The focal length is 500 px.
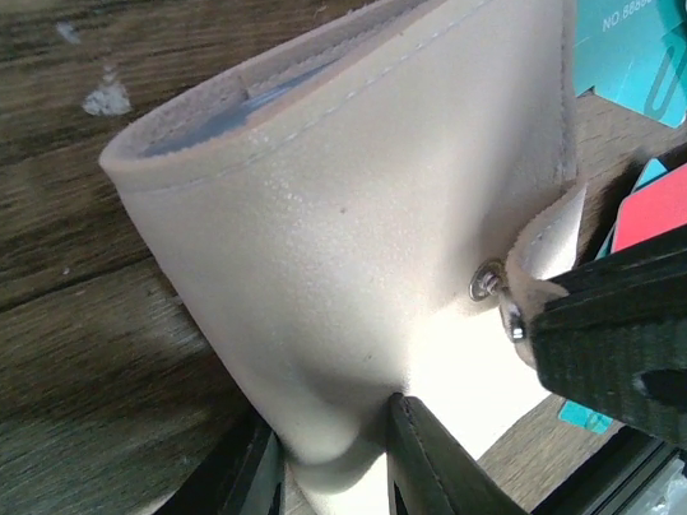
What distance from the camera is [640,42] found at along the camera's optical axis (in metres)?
0.119

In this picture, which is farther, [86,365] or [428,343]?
[428,343]

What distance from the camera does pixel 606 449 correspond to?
0.267m

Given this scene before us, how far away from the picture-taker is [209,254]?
0.060 metres

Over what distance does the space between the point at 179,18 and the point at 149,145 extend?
0.016 meters

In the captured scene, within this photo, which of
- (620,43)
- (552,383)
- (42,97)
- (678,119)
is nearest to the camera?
(42,97)

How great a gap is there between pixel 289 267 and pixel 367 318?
19 mm

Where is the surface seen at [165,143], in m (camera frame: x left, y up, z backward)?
(0.022, 0.014, -0.060)

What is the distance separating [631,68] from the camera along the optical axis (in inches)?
4.77

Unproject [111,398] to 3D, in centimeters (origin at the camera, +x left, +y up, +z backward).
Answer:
(3.5, -2.1, -7.5)

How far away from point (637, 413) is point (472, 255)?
0.035m

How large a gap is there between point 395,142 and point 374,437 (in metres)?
0.057

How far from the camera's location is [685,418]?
0.227 feet

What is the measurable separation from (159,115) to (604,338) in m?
0.065

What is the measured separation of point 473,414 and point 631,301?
0.066 metres

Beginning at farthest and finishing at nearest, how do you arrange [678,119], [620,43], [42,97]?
[678,119] → [620,43] → [42,97]

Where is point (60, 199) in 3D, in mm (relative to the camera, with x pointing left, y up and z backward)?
(35, 7, -60)

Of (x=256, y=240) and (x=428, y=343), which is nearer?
(x=256, y=240)

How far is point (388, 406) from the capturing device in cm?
9.5

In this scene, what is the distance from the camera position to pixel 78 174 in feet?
0.197

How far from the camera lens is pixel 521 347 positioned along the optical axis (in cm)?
8.5

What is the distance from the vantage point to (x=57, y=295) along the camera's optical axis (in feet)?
0.211

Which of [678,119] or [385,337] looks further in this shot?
[678,119]
